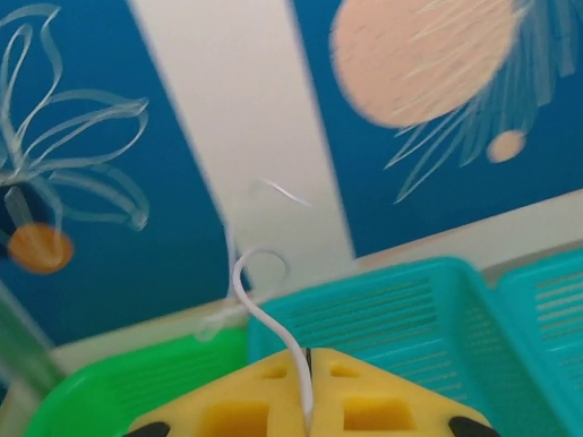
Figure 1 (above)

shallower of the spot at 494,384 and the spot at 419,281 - the spot at 494,384
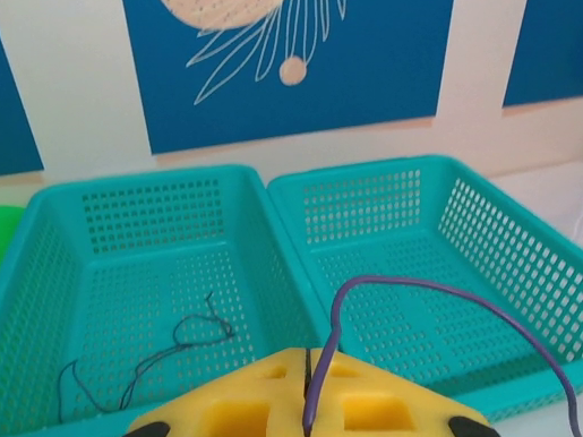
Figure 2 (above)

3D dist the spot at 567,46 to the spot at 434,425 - 31.3 in
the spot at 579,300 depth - 16.0 in
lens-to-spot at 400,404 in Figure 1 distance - 2.8 in
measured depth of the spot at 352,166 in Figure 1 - 18.0 in
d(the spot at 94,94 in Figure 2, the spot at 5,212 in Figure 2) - 6.7 in
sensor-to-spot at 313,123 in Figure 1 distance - 16.8 in
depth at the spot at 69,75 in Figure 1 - 14.9 in
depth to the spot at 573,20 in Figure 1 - 15.9 in
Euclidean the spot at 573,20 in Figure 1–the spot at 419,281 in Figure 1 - 12.0 in
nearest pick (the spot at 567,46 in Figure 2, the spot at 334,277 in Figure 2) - the spot at 334,277 in Figure 2
